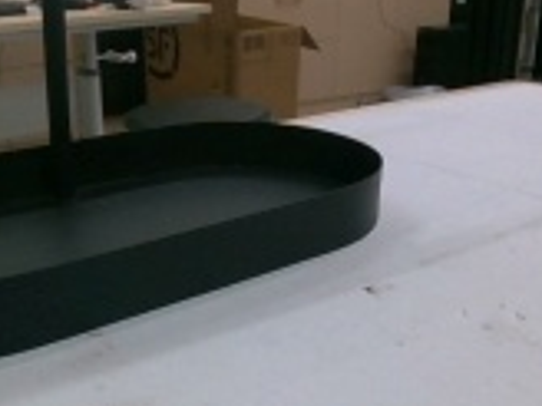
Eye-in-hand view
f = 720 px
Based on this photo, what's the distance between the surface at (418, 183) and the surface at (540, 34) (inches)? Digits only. 144.5
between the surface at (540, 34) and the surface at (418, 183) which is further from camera surface at (540, 34)
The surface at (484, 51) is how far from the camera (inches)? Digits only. 62.4
